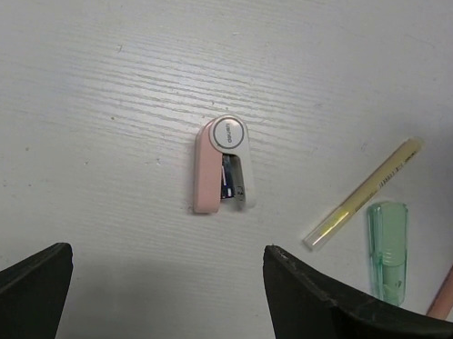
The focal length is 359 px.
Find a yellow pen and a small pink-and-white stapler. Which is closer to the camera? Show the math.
Yellow pen: at (365, 193), depth: about 26.9 cm
Small pink-and-white stapler: at (224, 165), depth: about 24.3 cm
Depths: 24.3 < 26.9
Closer to the camera: small pink-and-white stapler
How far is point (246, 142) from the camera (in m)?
0.238
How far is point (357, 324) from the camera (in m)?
0.069
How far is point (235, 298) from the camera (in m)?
0.274
